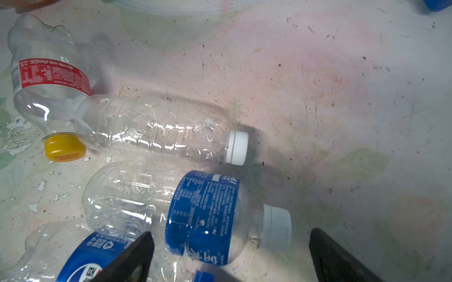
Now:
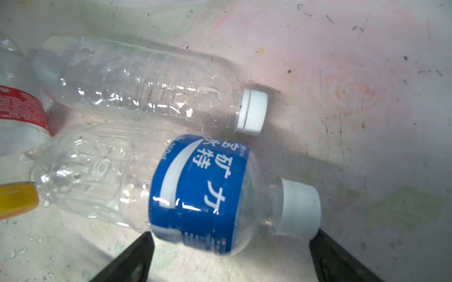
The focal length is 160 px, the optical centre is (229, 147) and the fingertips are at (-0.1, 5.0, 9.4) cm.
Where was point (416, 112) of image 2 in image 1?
[371, 96]
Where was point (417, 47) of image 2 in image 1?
[372, 50]
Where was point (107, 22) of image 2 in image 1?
[142, 26]
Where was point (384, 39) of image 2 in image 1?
[349, 44]
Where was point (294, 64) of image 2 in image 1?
[283, 60]
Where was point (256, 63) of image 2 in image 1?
[255, 59]
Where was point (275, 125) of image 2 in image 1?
[268, 103]
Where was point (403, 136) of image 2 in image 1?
[361, 112]
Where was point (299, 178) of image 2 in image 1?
[284, 142]
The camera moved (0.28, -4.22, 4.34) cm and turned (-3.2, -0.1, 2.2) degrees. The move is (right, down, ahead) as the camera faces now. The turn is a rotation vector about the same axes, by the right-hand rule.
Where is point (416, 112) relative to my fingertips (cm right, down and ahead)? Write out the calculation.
Same point in image 1: (371, 96)
Lens distortion: small
Without the rotation = (371, 96) rotated by (3.2, 0.1, -2.2) degrees = (372, 80)
Parallax in x = 372 - 416 = -44 px
Pixels from centre = 372 - 229 = 143 px
Depth = (focal length * move right - pixels from centre * move ahead) / parallax = (160 * 0.28 - 143 * 4.34) / (-44) = (44.8 - 620.62) / (-44) = -575.82 / (-44) = 13.1 cm
Right of the camera ≈ 15.4 cm
Down from the camera ≈ -2.7 cm
From the fingertips = (right, down, depth) - fingertips = (15.4, -2.7, 13.1) - (-0.1, 5.0, 9.4) = (15.5, -7.7, 3.7) cm
Is that point where the fingertips would close? no
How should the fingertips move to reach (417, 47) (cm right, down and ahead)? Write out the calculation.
Same point in image 1: (372, 50)
Lens distortion: small
Without the rotation = (372, 50) rotated by (3.2, 0.1, -2.2) degrees = (374, 31)
Parallax in x = 374 - 417 = -43 px
Pixels from centre = 374 - 229 = 145 px
Depth = (focal length * move right - pixels from centre * move ahead) / parallax = (160 * 0.28 - 145 * 4.34) / (-43) = (44.8 - 629.3) / (-43) = -584.5 / (-43) = 13.6 cm
Right of the camera ≈ 16.0 cm
Down from the camera ≈ -8.1 cm
From the fingertips = (right, down, depth) - fingertips = (16.0, -8.1, 13.6) - (-0.1, 5.0, 9.4) = (16.1, -13.1, 4.2) cm
Is that point where the fingertips would close? no
